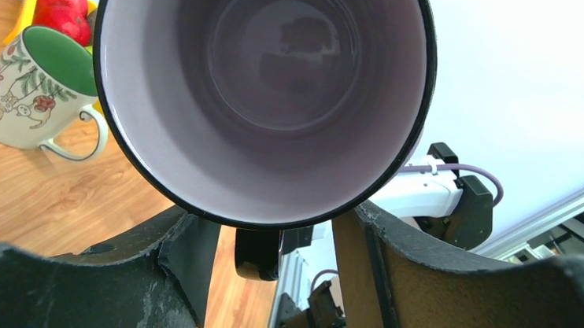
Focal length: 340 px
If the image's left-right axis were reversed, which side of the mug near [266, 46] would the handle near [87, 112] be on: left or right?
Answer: right
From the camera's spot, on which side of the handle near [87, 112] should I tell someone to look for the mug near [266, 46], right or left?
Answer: right
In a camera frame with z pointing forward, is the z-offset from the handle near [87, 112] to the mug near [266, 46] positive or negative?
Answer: negative
